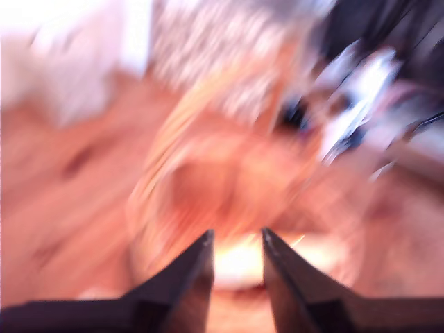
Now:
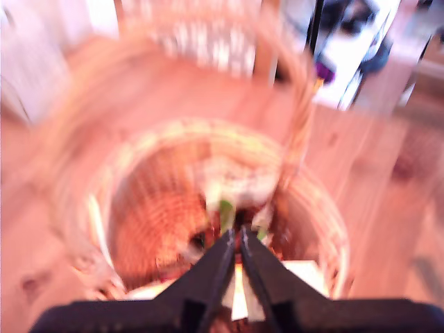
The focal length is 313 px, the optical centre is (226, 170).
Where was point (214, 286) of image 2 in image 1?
on the gripper
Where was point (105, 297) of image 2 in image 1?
[148, 235]
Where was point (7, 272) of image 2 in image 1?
[37, 216]
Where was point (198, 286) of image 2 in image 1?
on the gripper
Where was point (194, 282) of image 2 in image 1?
on the gripper
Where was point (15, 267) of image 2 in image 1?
[45, 213]
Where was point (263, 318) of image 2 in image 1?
on the gripper
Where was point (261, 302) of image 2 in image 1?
on the gripper
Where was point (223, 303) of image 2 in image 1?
on the gripper
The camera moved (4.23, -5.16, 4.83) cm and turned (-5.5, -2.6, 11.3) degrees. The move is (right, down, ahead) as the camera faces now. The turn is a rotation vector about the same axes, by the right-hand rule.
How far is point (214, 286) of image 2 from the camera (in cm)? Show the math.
Match in image 1: it moves with the camera, so can't triangulate
Estimated depth ≈ 8.6 cm
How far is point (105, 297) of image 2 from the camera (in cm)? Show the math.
Match in image 1: (148, 235)
Lens distortion: small
Corrected for the turn = (148, 235) rotated by (5.5, 2.6, -11.3) degrees = (175, 216)
Shift in y = 216 - 297 = -81 px
Pixels from centre = 216 - 170 = 46 px
Depth = (focal length * move down - pixels from centre * move ahead) / shift = (313 * (-5.16) - 46 * 4.83) / (-81) = (-1615.08 - 222.18) / (-81) = -1837.26 / (-81) = 22.7 cm
